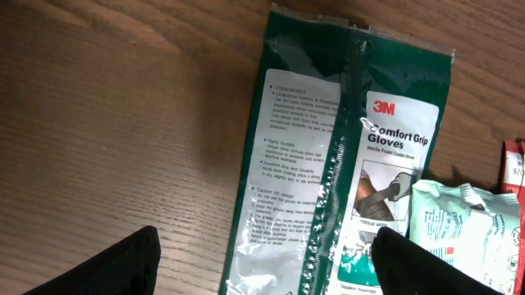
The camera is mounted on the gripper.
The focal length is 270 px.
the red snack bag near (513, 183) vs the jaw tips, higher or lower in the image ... higher
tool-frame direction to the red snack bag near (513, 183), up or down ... down
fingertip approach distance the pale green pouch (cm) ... 7
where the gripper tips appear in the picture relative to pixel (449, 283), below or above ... above
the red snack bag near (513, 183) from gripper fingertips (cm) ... 22
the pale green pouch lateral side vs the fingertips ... right
